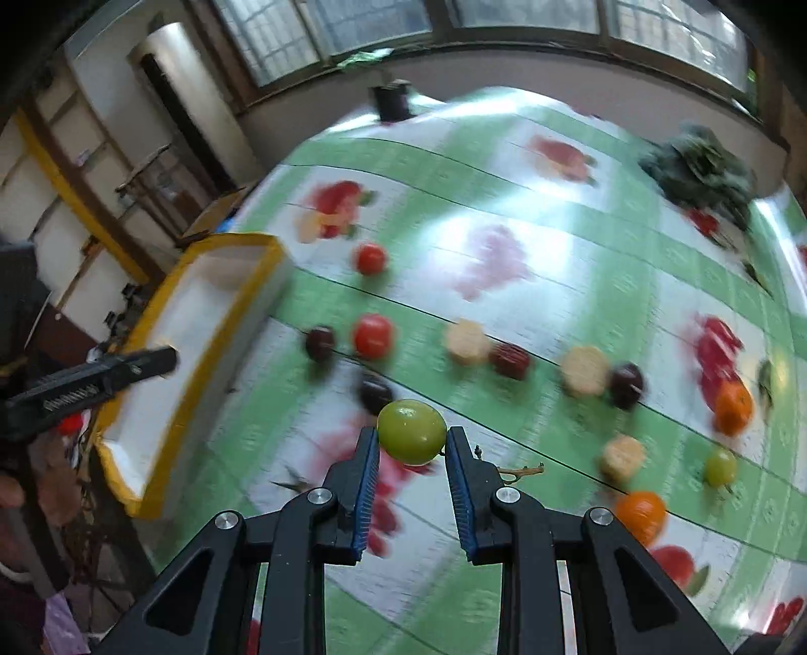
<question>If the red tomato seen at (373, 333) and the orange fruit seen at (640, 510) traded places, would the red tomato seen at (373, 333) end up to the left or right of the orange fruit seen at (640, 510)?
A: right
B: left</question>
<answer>A</answer>
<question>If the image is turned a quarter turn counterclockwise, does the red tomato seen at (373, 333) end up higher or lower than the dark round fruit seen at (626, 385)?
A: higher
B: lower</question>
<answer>B</answer>
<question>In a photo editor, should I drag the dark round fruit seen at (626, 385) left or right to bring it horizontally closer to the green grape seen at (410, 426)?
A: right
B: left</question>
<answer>B</answer>
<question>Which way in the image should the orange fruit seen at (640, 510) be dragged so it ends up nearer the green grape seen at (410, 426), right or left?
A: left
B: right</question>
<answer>A</answer>
